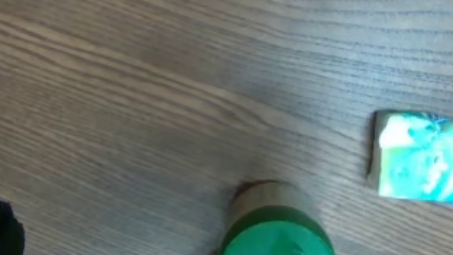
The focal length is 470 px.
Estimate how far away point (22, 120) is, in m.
0.330
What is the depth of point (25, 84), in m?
0.330
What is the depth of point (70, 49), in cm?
32.9
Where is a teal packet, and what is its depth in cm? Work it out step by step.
Pixel: (436, 151)
Opposite edges: (429, 198), (438, 116)
Apparent size = sqrt((438 - 429)^2 + (198 - 116)^2) = 82 px
Actual size ≈ 5.2 cm
Distance = focal length * actual size / apparent size = 470 * 5.2 / 82 = 29.8 cm
